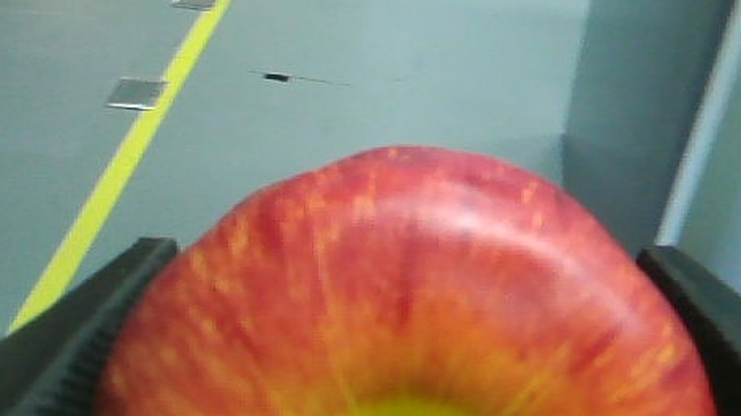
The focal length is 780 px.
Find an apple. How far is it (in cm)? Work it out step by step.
Position in the image: (404, 334)
Edge pixels: (124, 327), (683, 327)
Size in pixels = 683 - 124 = 559 px
Real size ≈ 6.4 cm
Depth = focal length × real size / size in pixels = 780 × 6.4 / 559 = 8.9 cm
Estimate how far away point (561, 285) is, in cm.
8.5
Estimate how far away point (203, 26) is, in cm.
218.7
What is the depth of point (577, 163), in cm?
160.4
